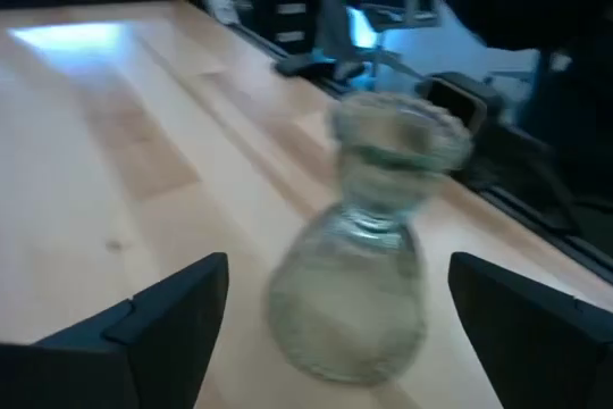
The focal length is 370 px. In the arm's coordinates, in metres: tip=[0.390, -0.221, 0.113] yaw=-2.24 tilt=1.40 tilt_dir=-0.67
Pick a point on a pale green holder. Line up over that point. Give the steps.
Pale green holder: pixel (364, 245)
Going straight down, the gripper lands at: (336, 391)
Offset right in the picture ≈ 0.010 m
Offset up in the picture ≈ 0.019 m
Picture right, in the arm's axes = (cos(yaw), sin(yaw)) = (cos(-2.24), sin(-2.24)) = (-0.620, -0.784)
Picture up, in the arm's axes = (-sin(yaw), cos(yaw)) = (0.784, -0.620)
Move = offset right × picture right + offset up × picture up = 0.010 × (-0.620, -0.784) + 0.019 × (0.784, -0.620) = (0.009, -0.020) m
Target = tip + move = (0.390, -0.221) + (0.009, -0.020) = (0.399, -0.241) m
Length of the move = √(0.009² + (-0.020)²) = 0.022 m
Lined up to begin with (within 0.02 m)? 0.022 ≥ 0.02, so no
